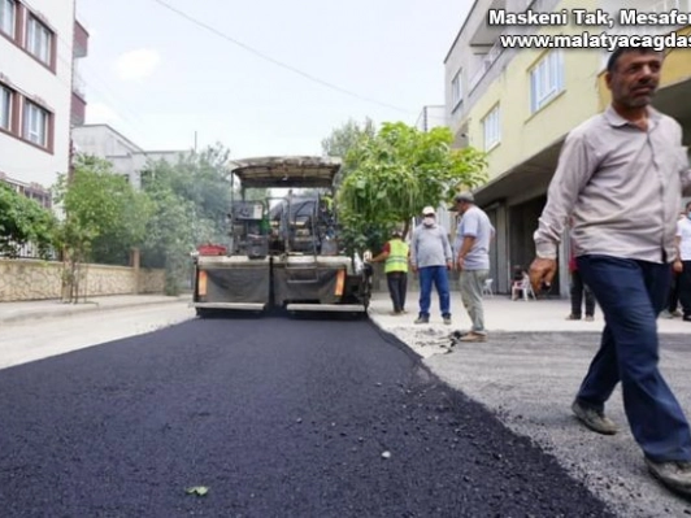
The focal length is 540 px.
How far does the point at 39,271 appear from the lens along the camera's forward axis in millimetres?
13358

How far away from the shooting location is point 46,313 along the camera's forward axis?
9.99 metres

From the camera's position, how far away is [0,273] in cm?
1174

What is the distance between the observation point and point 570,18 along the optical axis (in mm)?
12166

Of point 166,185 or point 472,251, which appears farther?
point 166,185

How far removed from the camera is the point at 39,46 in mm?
17156

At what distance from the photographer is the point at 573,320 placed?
798cm

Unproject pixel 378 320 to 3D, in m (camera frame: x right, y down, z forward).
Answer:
(0.49, 0.93, 8.34)

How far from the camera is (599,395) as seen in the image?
2611 mm

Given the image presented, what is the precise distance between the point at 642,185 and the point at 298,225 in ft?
27.0

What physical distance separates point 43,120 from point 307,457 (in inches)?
746

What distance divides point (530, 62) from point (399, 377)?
12.5m

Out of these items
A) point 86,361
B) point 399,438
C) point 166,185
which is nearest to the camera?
point 399,438

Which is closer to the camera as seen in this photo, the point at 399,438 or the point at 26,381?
the point at 399,438

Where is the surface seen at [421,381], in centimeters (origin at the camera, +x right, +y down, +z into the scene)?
(54, 87, 392)

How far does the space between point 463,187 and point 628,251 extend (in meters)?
10.8

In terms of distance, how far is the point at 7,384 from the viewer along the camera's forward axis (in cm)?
362

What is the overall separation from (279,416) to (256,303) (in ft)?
20.8

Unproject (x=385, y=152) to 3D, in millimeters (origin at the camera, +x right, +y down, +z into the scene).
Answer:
(724, -1989, 10205)

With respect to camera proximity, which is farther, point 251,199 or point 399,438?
point 251,199

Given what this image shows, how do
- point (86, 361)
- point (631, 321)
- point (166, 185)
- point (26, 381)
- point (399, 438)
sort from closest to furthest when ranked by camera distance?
point (631, 321) < point (399, 438) < point (26, 381) < point (86, 361) < point (166, 185)

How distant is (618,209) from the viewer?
2.28 m

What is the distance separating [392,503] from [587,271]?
1234 millimetres
